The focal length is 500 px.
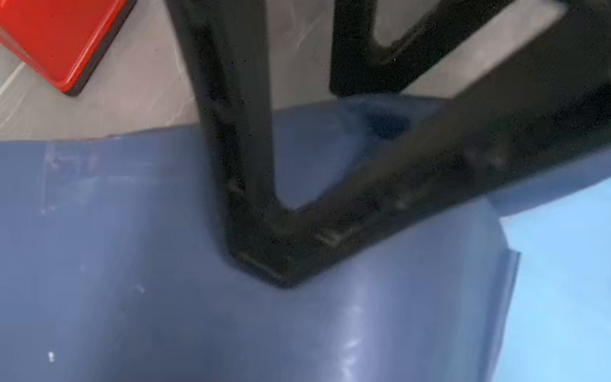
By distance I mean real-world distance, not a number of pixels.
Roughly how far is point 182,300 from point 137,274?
0.045 ft

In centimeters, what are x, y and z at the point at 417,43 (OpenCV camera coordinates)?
(2.5, -3.2, 13.0)

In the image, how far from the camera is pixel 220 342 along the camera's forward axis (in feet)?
0.30

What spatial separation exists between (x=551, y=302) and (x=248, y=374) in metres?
0.10

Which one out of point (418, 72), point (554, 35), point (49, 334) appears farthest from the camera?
point (418, 72)

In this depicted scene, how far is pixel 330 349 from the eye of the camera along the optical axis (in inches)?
3.41

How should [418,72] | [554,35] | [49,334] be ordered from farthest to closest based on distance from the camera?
[418,72], [49,334], [554,35]

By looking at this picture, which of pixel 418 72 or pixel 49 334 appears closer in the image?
pixel 49 334

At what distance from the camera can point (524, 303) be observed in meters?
0.15

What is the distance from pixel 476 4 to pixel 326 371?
0.08 m

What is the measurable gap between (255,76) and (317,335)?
43 millimetres

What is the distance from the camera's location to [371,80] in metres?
0.14

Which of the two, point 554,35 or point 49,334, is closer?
point 554,35

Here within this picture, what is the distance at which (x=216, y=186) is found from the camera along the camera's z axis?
0.279 ft

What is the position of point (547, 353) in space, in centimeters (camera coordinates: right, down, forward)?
(6.4, 4.3, 14.7)

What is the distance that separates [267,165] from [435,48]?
0.220 ft

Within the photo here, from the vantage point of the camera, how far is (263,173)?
0.08m

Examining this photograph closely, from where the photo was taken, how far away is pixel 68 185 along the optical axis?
4.75 inches

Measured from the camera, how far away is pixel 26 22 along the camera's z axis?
21.5 cm

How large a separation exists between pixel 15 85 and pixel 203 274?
238 mm

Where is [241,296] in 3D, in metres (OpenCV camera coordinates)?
(-0.013, 0.019, 0.095)

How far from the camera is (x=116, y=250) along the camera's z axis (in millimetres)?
109
